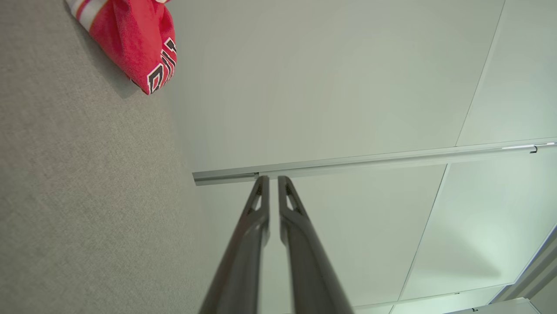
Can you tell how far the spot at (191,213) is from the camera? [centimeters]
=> approximately 39.9 centimeters
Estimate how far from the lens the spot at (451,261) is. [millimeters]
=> approximately 1026 millimeters
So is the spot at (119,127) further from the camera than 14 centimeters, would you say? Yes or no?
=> yes
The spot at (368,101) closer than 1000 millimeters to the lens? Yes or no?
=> yes
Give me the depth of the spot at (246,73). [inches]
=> approximately 23.0 inches
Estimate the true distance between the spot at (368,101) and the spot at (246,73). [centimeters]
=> approximately 36.1 centimeters
